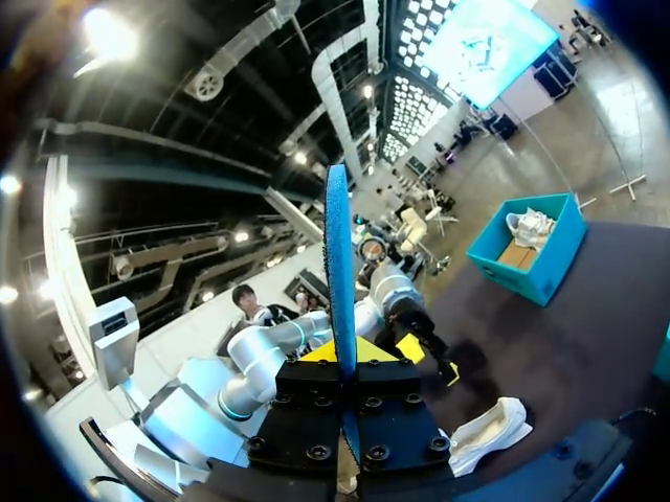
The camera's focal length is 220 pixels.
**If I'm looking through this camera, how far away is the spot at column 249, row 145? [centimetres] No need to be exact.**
421 centimeters

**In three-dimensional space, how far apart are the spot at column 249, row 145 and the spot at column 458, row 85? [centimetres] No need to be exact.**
453 centimeters

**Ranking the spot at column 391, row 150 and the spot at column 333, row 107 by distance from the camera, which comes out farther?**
the spot at column 391, row 150

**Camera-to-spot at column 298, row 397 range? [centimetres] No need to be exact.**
7 centimeters

